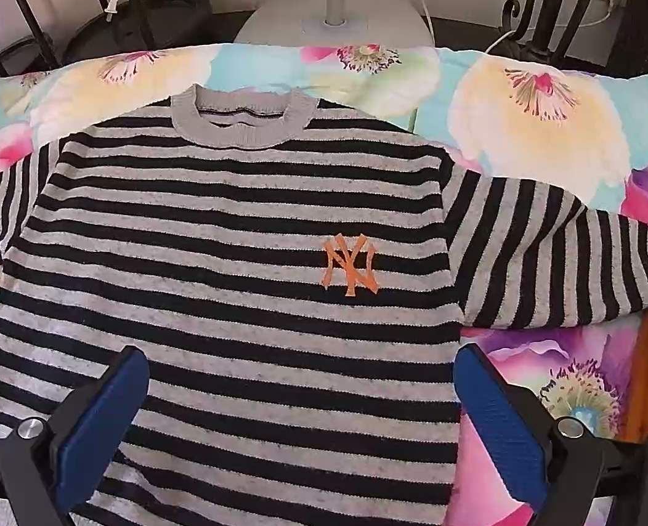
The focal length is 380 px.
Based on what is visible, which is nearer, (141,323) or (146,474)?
(146,474)

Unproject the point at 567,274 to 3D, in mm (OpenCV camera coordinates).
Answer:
(213, 13, 284)

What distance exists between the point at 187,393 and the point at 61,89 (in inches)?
17.39

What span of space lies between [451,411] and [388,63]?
35.1 centimetres

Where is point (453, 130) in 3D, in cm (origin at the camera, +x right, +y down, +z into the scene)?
(13.4, -13.2, 35.4)

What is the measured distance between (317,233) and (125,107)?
282mm

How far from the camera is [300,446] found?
0.234 meters

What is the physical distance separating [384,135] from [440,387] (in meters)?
0.230

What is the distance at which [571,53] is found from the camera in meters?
0.667

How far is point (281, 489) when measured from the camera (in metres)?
0.217

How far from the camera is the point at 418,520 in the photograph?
20.0 cm

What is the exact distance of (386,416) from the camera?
0.795 ft

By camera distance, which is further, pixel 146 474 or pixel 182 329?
pixel 182 329

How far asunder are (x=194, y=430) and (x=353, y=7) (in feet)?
2.433

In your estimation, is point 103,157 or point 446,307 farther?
point 103,157

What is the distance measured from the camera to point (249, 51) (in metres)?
0.401

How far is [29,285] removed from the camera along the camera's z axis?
0.896 feet

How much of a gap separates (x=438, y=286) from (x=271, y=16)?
2.037 ft

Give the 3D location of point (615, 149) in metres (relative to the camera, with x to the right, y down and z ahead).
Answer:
(0.349, -0.126, 0.336)

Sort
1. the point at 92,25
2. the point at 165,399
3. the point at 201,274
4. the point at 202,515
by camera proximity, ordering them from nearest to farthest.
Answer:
the point at 202,515
the point at 165,399
the point at 201,274
the point at 92,25

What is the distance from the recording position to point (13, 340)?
250 mm

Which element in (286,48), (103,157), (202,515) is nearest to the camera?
(202,515)

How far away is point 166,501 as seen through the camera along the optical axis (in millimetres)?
208
